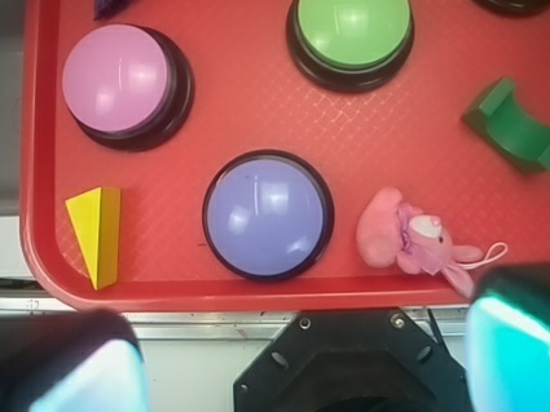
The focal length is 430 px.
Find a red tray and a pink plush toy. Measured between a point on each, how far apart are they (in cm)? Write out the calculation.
Red tray: pixel (400, 134), depth ≈ 29.5 cm
Pink plush toy: pixel (395, 234), depth ≈ 26.7 cm
Offset in the image plane ≈ 6.6 cm
Depth offset = 29.5 − 26.7 = 2.8 cm
Total distance = √(offset in the image plane² + depth offset²) = √(6.6² + 2.8²) = 7.2 cm
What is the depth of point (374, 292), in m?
0.27
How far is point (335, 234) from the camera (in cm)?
28.9
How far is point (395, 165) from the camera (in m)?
0.29
